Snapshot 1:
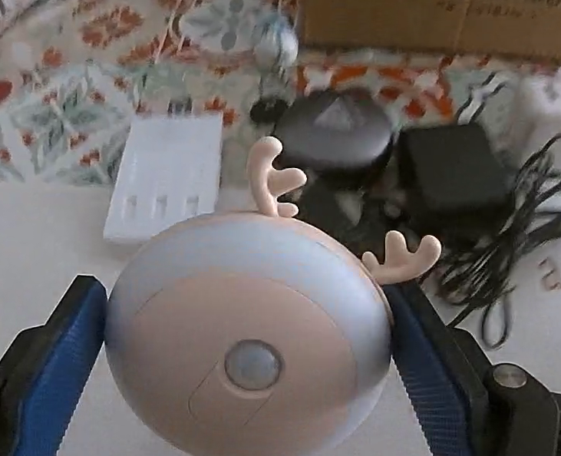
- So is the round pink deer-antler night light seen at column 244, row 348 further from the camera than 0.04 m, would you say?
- Yep.
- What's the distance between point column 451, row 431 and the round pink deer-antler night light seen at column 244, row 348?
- Approximately 0.042 m.
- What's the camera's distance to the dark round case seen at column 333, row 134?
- Approximately 0.210 m.
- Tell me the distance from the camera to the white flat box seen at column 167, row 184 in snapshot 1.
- Approximately 0.208 m.
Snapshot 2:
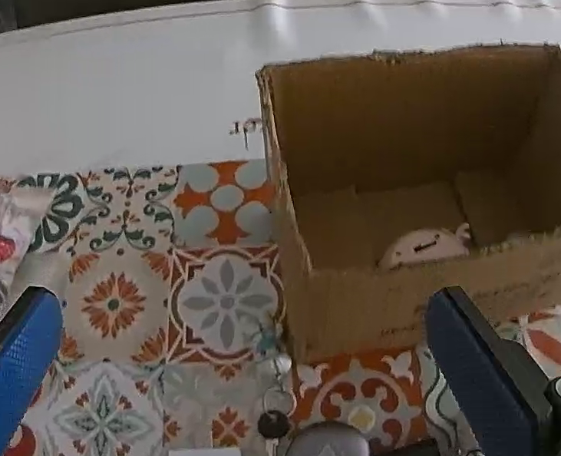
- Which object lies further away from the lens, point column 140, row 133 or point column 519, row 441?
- Point column 140, row 133.
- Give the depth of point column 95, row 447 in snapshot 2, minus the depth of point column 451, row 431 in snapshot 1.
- 0.228 m.
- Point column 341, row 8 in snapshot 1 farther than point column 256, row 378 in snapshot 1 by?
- Approximately 0.166 m.
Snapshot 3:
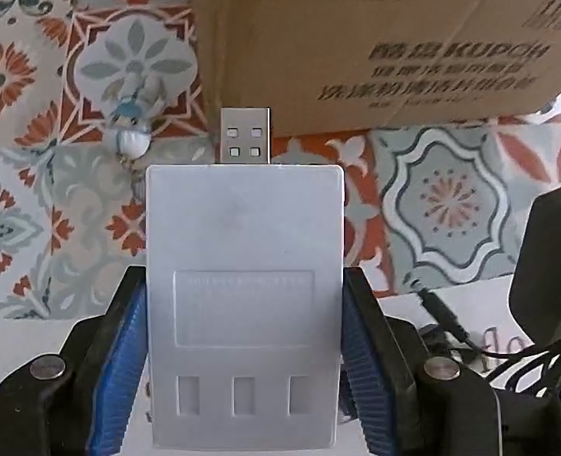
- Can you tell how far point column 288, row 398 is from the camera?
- Approximately 0.114 m.
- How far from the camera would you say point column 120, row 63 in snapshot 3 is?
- Approximately 0.268 m.
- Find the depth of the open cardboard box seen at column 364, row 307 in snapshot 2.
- Approximately 0.239 m.
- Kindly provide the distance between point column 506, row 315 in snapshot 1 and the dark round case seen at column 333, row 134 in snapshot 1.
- Approximately 0.112 m.
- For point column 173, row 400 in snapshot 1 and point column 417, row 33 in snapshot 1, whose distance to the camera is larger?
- Point column 417, row 33 in snapshot 1.
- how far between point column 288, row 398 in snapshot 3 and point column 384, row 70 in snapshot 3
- Approximately 0.151 m.
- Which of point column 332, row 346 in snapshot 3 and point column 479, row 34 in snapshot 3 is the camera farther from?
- Point column 479, row 34 in snapshot 3.
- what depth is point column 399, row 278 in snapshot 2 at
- Approximately 0.213 m.
